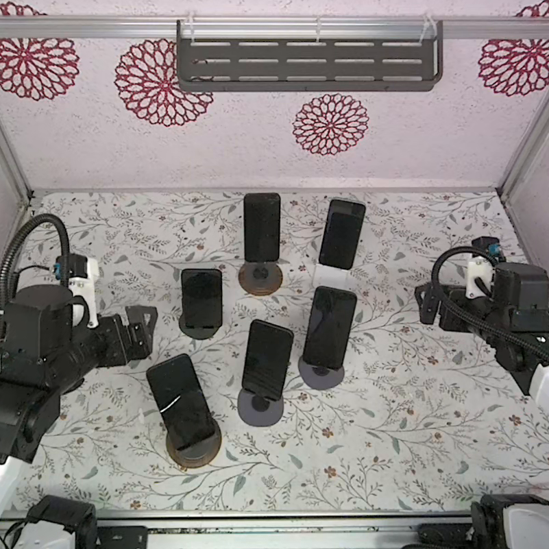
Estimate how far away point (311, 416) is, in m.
0.892
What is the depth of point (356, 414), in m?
0.895
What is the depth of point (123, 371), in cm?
94.8
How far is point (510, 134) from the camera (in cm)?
117.4
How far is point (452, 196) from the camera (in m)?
1.238
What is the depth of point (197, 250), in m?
1.130
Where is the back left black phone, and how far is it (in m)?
(262, 220), 0.994 m
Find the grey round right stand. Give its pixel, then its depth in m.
(317, 376), 0.937 m
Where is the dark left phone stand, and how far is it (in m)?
(197, 326), 0.962 m
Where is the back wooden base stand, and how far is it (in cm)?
(258, 278), 107.4 cm
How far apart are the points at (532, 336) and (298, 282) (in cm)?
52.4
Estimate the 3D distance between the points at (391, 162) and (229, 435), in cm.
74.5
